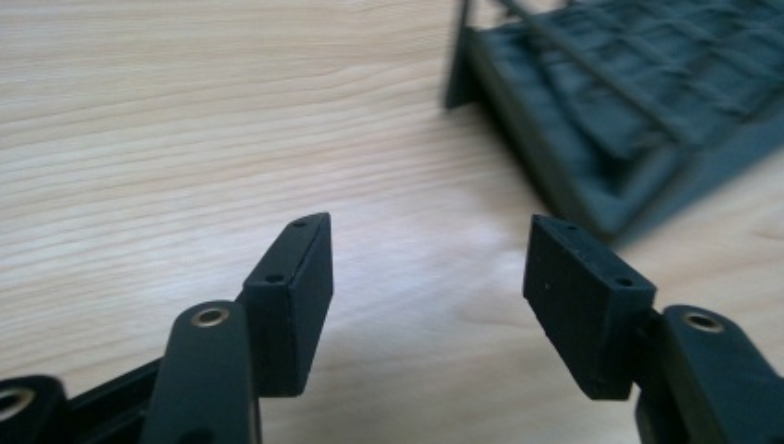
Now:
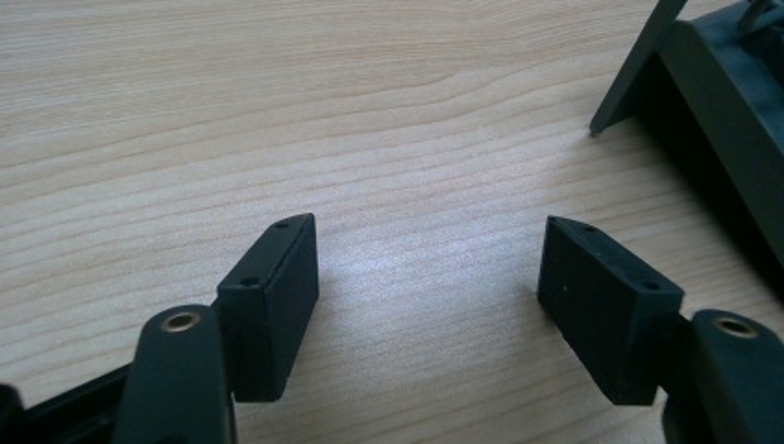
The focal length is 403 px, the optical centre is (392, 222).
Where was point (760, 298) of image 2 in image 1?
hidden
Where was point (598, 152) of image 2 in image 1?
[449, 124]
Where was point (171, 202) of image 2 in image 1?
[111, 156]
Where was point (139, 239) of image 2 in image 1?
[84, 182]
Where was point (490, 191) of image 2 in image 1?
[363, 149]
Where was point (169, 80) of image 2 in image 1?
[111, 67]
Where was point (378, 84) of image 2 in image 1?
[284, 74]
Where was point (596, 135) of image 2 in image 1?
[448, 112]
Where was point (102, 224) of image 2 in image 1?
[53, 172]
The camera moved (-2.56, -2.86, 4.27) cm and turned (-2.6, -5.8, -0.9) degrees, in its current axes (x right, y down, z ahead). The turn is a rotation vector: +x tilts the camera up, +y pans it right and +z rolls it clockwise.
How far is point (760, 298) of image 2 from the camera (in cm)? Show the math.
Match in image 1: hidden, so can't triangulate
Depth by eye: about 10.9 cm
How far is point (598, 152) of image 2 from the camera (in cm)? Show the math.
Match in image 1: (449, 124)
Lens distortion: small
Corrected for the turn = (449, 124) rotated by (2.6, 5.8, 0.9) degrees = (494, 103)
Disparity in x = 494 - 598 = -104 px
Pixels from centre = 494 - 392 = 102 px
Depth = (focal length * move right - pixels from centre * move ahead) / disparity = (403 * (-2.56) - 102 * 4.27) / (-104) = (-1031.68 - 435.54) / (-104) = -1467.22 / (-104) = 14.1 cm
